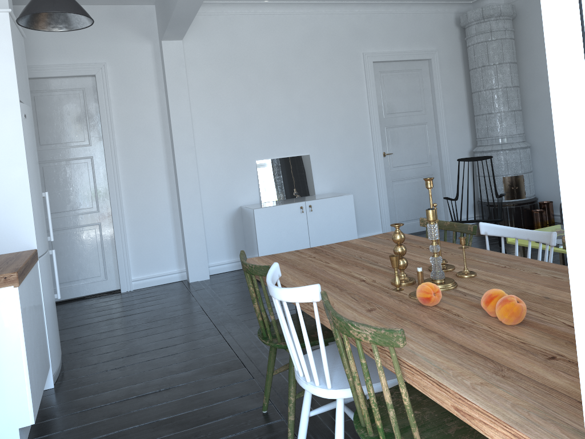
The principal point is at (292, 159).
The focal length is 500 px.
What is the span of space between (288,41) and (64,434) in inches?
187

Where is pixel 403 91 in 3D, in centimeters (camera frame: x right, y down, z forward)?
(150, -92, 681)

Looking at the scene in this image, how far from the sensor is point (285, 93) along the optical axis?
615 centimetres

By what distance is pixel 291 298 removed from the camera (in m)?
1.79

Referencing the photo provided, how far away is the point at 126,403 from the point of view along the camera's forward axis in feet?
9.27

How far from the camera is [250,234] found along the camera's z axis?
563 centimetres

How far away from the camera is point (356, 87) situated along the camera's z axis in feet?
21.3

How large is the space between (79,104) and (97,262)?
170 centimetres

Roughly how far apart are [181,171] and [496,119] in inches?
162

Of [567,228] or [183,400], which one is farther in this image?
[183,400]

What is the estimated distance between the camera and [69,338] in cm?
409

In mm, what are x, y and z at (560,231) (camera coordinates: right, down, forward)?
(5300, 1431, 9962)

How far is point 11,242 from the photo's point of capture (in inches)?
121

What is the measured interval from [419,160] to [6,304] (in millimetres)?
5491

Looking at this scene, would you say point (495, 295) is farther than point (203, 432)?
No

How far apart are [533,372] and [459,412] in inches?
8.4

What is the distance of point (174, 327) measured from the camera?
4.05 meters

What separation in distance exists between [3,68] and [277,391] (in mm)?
2519

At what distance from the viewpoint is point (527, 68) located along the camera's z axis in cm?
673

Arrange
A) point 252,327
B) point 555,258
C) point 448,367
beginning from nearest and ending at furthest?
point 448,367
point 252,327
point 555,258

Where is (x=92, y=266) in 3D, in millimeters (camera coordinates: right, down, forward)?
(-2141, 1145, 5379)

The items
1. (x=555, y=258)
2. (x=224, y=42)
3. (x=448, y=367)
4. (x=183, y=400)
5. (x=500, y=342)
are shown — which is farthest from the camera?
(x=224, y=42)

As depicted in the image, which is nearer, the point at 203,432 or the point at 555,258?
the point at 203,432
